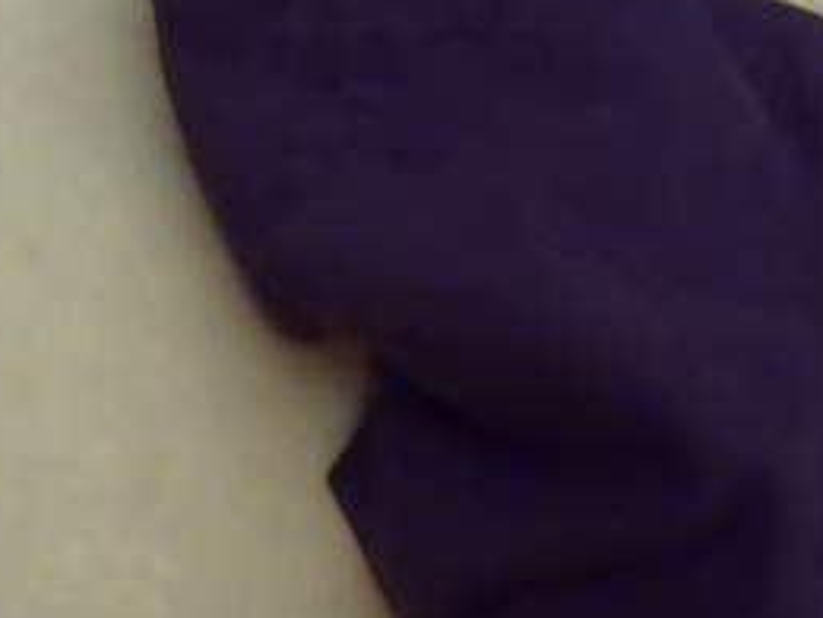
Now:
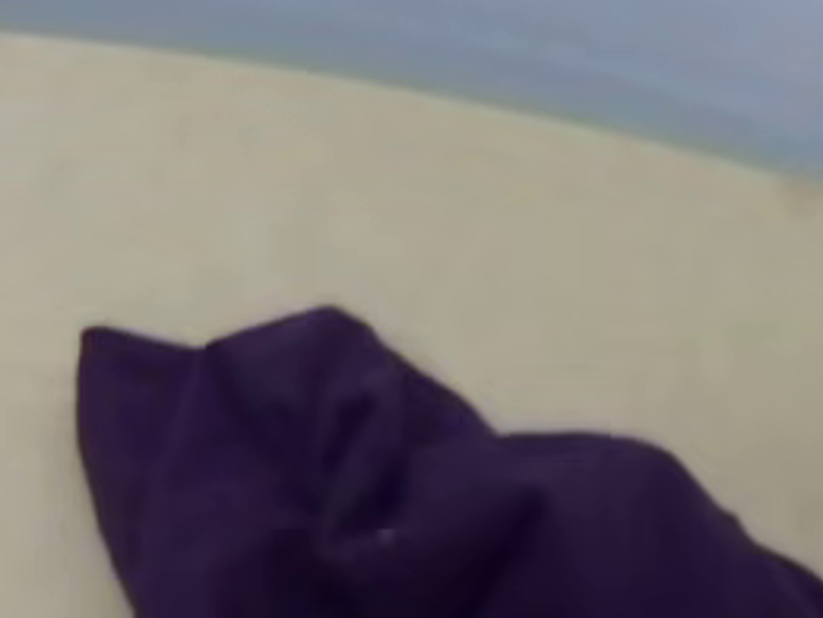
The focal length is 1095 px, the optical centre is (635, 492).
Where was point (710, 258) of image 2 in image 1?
out of view
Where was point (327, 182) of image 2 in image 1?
out of view
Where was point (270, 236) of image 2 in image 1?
out of view
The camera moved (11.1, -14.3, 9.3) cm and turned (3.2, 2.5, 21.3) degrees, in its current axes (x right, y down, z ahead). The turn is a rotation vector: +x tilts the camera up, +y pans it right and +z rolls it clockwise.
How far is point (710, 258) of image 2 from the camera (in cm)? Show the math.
In image 1: out of view, so can't triangulate
Estimated depth ≈ 39.1 cm
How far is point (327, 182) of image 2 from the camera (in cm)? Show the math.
In image 1: out of view, so can't triangulate
Estimated depth ≈ 33.9 cm
